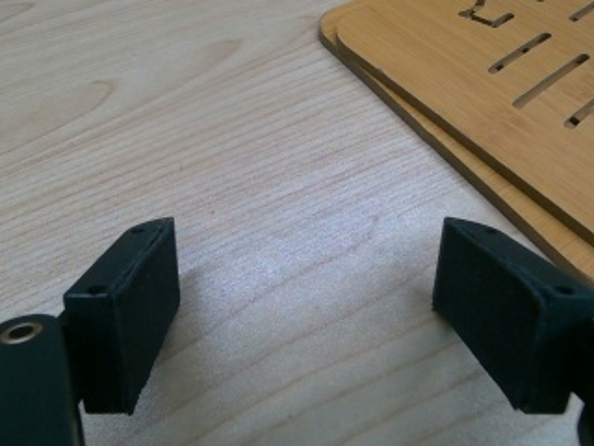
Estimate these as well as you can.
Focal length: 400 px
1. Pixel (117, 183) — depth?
12.2 cm
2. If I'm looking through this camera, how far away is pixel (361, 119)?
14.0 cm
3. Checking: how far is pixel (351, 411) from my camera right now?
9.5 cm
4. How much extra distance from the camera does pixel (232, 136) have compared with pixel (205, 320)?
3.0 cm
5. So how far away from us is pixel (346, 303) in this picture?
10.8 cm
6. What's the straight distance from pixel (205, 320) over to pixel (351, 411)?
4.2 cm
